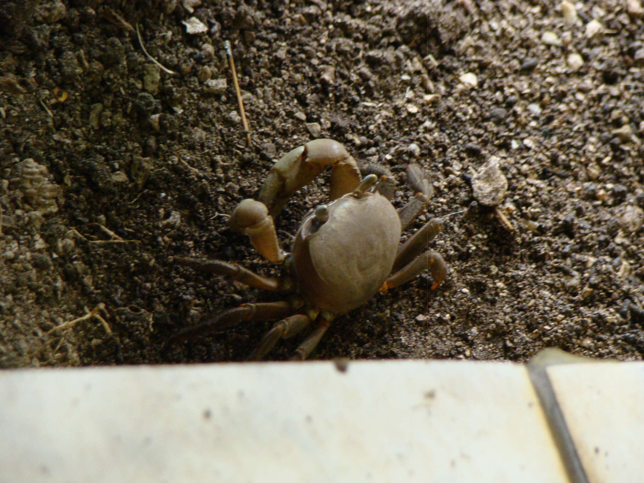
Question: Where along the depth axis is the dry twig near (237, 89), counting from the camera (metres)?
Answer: about 0.308 m

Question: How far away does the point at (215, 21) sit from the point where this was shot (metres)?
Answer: about 0.310 m

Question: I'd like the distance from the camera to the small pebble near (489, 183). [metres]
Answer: about 0.322 m

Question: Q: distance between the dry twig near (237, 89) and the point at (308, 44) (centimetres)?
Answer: about 3.7 cm

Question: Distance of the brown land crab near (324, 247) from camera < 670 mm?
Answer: yes

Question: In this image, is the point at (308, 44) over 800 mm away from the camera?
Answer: no

